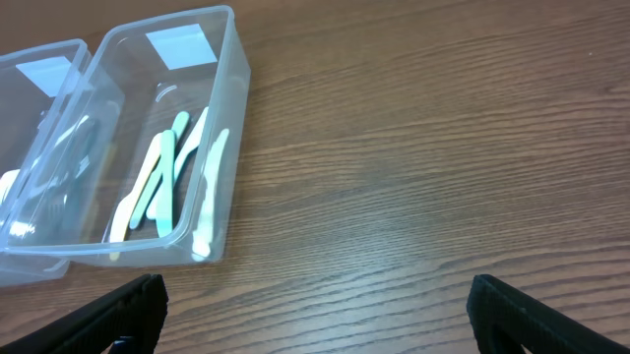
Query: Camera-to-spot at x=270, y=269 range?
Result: 0.325 m
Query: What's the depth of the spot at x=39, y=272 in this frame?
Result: 0.365 m
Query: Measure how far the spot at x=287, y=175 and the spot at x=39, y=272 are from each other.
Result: 0.308 m
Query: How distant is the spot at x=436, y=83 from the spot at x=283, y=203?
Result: 0.243 m
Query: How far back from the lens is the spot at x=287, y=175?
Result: 0.378 m
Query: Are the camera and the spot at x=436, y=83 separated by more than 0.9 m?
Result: nope
